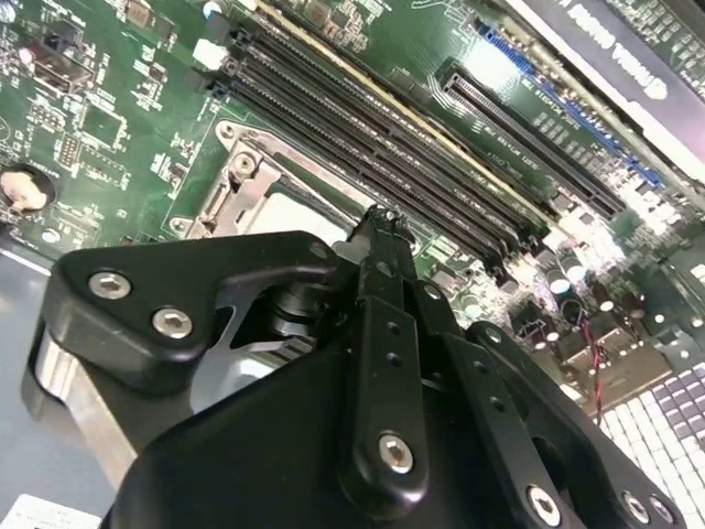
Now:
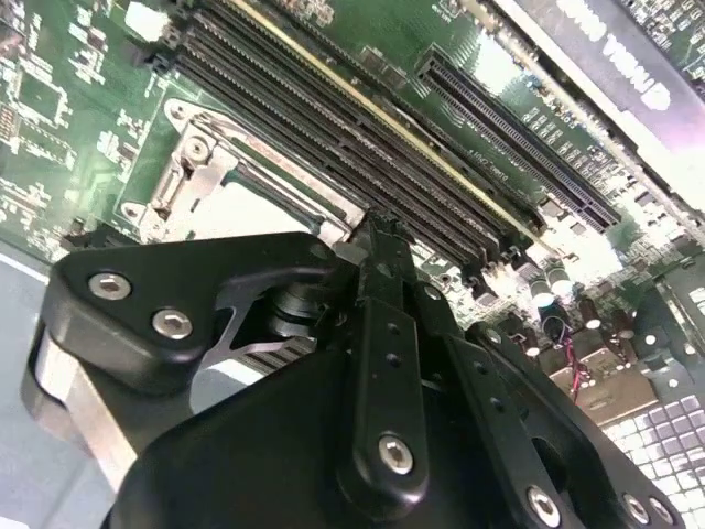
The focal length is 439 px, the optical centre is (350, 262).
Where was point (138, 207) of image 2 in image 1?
[185, 222]
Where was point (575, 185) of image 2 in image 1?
[583, 178]
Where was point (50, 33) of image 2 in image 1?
[116, 69]
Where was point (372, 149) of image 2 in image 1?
[401, 156]
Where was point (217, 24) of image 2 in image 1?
[267, 54]
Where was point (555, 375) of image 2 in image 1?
[574, 358]
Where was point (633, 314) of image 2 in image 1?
[642, 297]
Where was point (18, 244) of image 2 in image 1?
hidden
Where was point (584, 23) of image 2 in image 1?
[597, 35]
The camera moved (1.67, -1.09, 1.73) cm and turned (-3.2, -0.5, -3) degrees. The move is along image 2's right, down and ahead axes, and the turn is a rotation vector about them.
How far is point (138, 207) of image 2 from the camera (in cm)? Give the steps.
Same point in image 1: (185, 222)
Lens distortion: small
Corrected for the turn = (185, 222) rotated by (3.2, 0.5, 3) degrees = (191, 189)
Shift in x = 191 - 138 = 53 px
Pixels from centre = 191 - 350 = -159 px
Depth = (focal length · move right - pixels from centre · move ahead) / shift = (439 · 1.67 - (-159) · 1.73) / 53 = (733.13 - (-275.07)) / 53 = 1008.2 / 53 = 19.0 cm
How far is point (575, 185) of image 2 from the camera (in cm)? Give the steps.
Same point in image 1: (583, 178)
Lens distortion: small
Corrected for the turn = (583, 178) rotated by (3.2, 0.5, 3) degrees = (595, 165)
Shift in x = 595 - 575 = 20 px
Pixels from centre = 595 - 350 = 245 px
Depth = (focal length · move right - pixels from centre · move ahead) / shift = (439 · 1.67 - 245 · 1.73) / 20 = (733.13 - 423.85) / 20 = 309.28 / 20 = 15.5 cm
